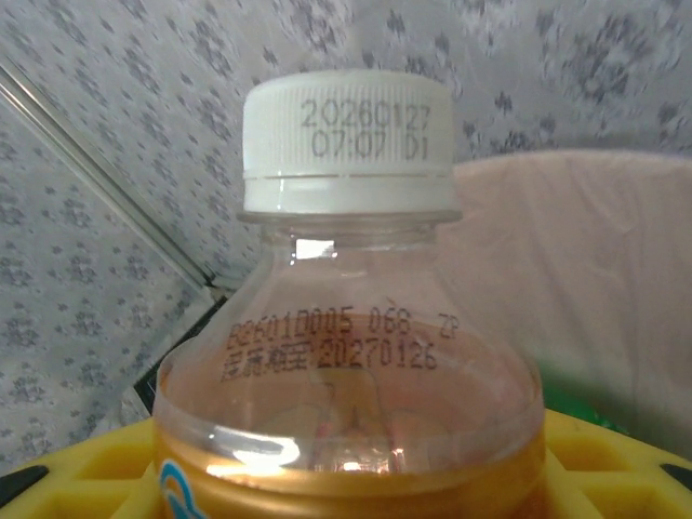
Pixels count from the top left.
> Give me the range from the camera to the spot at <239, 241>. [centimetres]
Looks like 64.0 cm.
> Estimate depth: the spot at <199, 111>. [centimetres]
It's roughly 43.5 cm from the lens.
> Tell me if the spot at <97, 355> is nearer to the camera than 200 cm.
Yes
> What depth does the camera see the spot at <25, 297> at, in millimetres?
I'd say 592 mm.
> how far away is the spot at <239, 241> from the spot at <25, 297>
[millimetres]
Around 308 mm, point to point.
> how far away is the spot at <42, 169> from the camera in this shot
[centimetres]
I'd say 59.1 cm.
